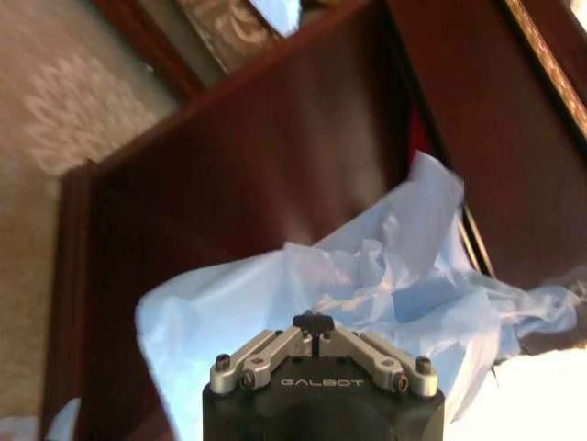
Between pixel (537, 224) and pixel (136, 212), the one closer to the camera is pixel (537, 224).
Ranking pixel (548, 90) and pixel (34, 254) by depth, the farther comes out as pixel (34, 254).
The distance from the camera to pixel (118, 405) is 18 inches.
